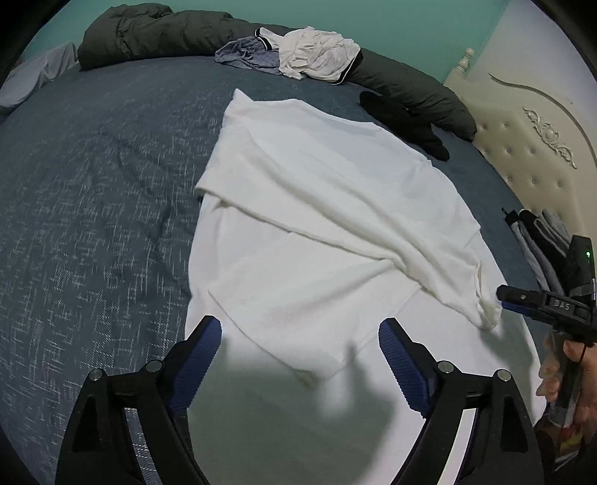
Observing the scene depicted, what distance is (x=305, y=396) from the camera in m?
0.128

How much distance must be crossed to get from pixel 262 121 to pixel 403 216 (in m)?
0.214

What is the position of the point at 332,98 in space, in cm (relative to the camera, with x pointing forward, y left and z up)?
(49.4, -8.8, 40.8)

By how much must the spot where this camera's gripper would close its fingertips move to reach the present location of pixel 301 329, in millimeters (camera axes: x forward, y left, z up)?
(23, -2, -16)

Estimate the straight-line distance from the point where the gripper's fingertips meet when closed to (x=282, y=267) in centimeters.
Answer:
5.4

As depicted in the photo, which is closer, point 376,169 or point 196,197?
point 196,197

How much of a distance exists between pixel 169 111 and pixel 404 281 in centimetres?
37.7

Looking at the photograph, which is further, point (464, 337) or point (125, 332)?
point (464, 337)

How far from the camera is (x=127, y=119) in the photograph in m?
0.215

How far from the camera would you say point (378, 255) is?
20.9 cm

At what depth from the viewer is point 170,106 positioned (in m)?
0.258

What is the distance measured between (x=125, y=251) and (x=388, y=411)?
230 mm

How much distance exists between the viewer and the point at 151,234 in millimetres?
155

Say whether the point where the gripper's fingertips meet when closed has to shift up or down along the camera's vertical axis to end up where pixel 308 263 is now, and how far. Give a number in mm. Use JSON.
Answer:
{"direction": "up", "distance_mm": 29}

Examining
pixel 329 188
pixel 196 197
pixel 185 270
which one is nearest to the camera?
pixel 185 270

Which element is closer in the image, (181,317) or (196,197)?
(181,317)

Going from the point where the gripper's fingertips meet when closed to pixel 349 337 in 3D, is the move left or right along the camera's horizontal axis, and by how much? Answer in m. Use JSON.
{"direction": "right", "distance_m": 0.038}

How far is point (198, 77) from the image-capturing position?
353 millimetres

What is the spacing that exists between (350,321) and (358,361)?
0.031m

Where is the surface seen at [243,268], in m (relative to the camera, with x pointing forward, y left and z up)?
(0.166, 0.040, -0.009)

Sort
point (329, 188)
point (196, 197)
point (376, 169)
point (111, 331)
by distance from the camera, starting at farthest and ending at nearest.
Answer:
point (376, 169) → point (329, 188) → point (196, 197) → point (111, 331)

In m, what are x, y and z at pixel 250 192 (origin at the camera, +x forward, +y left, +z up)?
(0.193, 0.042, 0.055)

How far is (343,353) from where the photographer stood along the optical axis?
0.494 ft

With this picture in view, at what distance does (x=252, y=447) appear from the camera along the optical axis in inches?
3.93

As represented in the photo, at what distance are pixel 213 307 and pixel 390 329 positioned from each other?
0.111 metres

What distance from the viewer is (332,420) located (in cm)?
12.2
